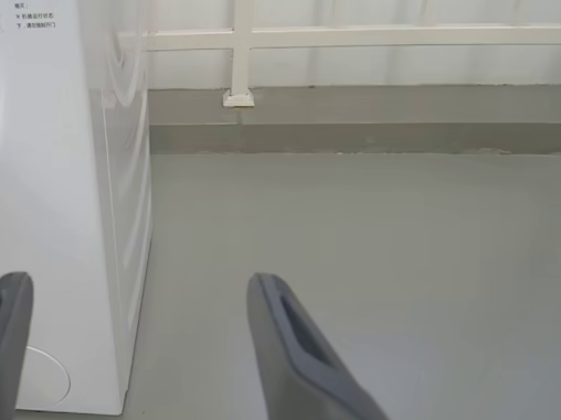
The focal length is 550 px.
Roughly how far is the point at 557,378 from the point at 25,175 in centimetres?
64.0

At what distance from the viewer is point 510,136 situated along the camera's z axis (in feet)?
4.10

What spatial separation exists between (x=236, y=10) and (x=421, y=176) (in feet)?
1.59

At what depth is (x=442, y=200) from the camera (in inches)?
42.14

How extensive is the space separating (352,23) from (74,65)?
3.153 feet

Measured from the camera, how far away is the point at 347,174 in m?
1.13

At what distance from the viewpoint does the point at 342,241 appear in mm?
933

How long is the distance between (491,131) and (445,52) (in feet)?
0.79

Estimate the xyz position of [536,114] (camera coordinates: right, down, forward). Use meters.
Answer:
(0.500, -0.196, 1.277)

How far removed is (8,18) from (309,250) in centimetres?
63.7

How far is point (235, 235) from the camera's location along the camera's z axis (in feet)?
3.02

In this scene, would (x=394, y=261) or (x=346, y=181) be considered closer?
(x=394, y=261)

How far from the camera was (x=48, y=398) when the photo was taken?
0.55 m

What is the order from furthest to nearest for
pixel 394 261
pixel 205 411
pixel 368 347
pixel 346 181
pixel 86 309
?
1. pixel 346 181
2. pixel 394 261
3. pixel 368 347
4. pixel 205 411
5. pixel 86 309

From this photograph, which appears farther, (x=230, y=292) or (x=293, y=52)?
(x=293, y=52)

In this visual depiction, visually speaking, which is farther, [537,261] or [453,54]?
[453,54]

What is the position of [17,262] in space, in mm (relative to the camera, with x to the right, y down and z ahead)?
(-229, 48, 448)

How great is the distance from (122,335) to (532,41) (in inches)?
42.18

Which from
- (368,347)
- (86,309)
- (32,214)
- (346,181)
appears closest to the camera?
(32,214)

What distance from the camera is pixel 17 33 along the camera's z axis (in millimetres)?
346

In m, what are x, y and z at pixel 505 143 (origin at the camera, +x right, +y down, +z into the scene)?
(0.436, -0.135, 1.260)

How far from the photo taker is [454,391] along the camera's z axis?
0.69m

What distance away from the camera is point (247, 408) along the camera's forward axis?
63.2cm
